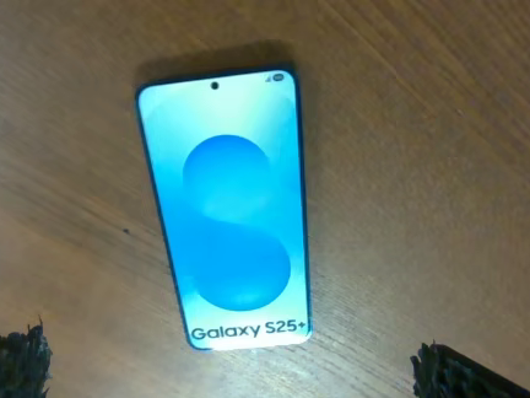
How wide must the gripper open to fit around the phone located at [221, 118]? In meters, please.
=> 0.074 m wide.
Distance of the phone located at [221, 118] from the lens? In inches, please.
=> About 7.4 in.
